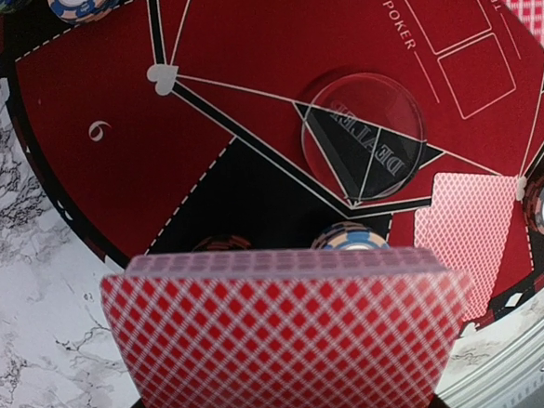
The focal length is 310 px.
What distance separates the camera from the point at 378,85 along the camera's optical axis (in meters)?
0.129

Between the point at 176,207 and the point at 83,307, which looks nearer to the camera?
the point at 176,207

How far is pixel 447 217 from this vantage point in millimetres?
156

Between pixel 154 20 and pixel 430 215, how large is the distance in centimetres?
17.3

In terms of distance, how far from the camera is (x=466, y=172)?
0.149m

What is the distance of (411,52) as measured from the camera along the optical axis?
0.132 m

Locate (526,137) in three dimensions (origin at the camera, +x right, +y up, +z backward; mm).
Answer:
(152, 42, -142)

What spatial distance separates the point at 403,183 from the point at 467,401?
0.235 m

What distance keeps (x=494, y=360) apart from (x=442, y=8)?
10.42 inches

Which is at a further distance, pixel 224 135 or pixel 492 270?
pixel 492 270

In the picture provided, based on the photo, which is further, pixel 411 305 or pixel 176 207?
pixel 176 207

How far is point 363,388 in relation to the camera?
0.161 feet

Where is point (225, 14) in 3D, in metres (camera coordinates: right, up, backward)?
(-0.022, 0.088, -0.127)

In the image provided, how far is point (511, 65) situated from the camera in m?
0.131

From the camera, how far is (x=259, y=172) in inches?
5.86

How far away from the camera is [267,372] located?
4.8 cm

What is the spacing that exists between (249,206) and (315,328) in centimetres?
11.2
